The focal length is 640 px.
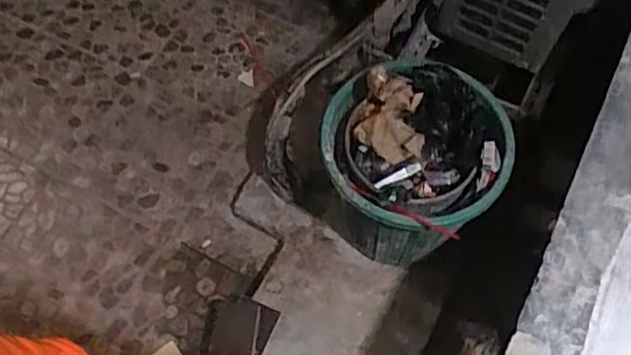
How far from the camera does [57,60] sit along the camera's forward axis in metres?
1.473

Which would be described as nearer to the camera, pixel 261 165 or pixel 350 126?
pixel 350 126

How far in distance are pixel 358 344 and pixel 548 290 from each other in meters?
0.442

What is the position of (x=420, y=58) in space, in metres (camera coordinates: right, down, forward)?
(0.209, -0.237, 1.265)

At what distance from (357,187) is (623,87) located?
0.427 metres

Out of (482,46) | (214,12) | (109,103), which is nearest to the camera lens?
(482,46)

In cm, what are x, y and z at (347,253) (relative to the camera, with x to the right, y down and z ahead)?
(6.3, 14.9, 124.0)

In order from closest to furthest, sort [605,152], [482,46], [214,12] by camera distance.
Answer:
1. [605,152]
2. [482,46]
3. [214,12]

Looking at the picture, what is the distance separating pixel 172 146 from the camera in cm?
138.6

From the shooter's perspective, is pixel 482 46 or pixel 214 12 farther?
pixel 214 12

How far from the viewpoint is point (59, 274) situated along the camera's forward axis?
128.6 cm

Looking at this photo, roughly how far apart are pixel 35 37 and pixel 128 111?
0.306 m

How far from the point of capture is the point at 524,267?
136.1cm

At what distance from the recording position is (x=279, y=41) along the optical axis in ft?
4.772

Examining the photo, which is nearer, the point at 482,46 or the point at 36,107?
the point at 482,46

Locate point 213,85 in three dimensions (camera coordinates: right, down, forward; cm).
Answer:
(-23.0, -20.7, 143.2)

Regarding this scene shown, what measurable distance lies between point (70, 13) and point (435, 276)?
42.41 inches

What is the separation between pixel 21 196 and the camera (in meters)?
1.365

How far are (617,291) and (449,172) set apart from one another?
31.0 cm

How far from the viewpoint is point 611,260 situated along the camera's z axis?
83.0 cm

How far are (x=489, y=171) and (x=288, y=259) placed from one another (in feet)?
1.419

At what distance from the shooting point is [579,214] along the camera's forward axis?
2.818 feet

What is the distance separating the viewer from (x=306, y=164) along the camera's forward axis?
1.175m
